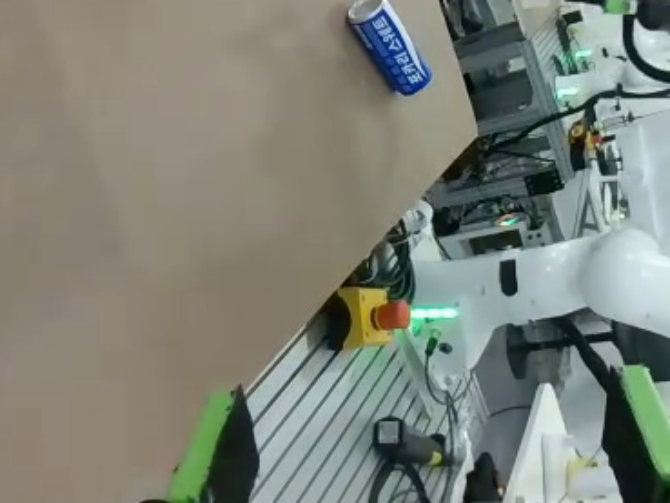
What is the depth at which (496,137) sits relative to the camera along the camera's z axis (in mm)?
2724

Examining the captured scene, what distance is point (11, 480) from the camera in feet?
1.07

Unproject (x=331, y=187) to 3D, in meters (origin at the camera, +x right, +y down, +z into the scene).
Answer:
(-0.004, -0.064, 0.663)

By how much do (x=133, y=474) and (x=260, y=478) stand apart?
32.3 cm

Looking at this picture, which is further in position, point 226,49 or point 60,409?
point 226,49

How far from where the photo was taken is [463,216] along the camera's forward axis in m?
3.06

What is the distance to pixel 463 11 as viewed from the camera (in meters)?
3.38

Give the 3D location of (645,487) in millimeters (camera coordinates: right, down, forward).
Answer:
(57, 45, 109)

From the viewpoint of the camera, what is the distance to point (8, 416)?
1.092ft

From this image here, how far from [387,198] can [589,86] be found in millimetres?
2039

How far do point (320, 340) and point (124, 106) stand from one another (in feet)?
1.58

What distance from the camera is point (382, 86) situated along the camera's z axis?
31.28 inches

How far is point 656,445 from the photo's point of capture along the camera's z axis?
10.8 cm

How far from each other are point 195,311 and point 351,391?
45.0 cm

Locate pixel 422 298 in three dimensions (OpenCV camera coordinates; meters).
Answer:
(0.134, 0.074, 1.009)

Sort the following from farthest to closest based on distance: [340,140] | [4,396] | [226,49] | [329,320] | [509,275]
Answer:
[509,275] → [329,320] → [340,140] → [226,49] → [4,396]

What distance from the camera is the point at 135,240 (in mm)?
437

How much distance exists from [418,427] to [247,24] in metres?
0.68

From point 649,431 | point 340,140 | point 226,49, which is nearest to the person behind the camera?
point 649,431

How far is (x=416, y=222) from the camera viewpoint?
1.05 metres

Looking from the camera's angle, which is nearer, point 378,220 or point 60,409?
point 60,409

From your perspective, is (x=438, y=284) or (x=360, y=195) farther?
(x=438, y=284)

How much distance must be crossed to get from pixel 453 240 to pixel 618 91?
1047 mm
